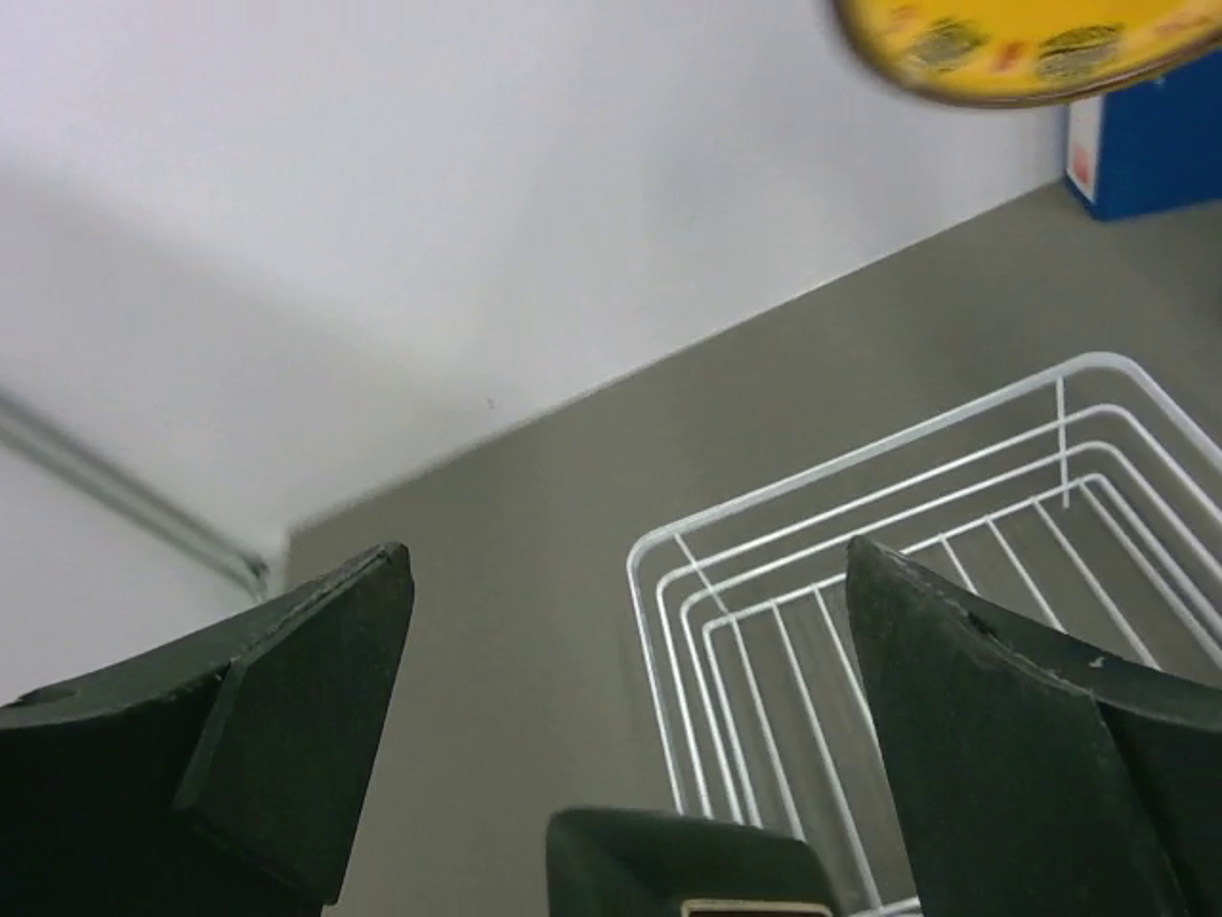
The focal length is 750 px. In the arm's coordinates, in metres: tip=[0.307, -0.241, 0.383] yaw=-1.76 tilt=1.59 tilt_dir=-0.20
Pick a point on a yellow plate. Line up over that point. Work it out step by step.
Yellow plate: at (965, 52)
Where the gripper would land: (880, 903)
Gap right in the picture ≈ 0.114 m
Gap up in the picture ≈ 0.177 m
Picture right, in the arm's axes = (cos(yaw), sin(yaw)) = (cos(-1.76), sin(-1.76)) = (-0.188, -0.982)
Picture up, in the arm's axes = (-sin(yaw), cos(yaw)) = (0.982, -0.188)
Move = gap right · picture right + gap up · picture up = 0.114 · (-0.188, -0.982) + 0.177 · (0.982, -0.188) = (0.152, -0.145) m
New position = tip + move = (0.307, -0.241) + (0.152, -0.145) = (0.459, -0.386) m
Distance to move = √(0.152² + (-0.145)²) = 0.210 m
Lined up to begin with (within 0.02 m)? 0.210 ≥ 0.02, so no
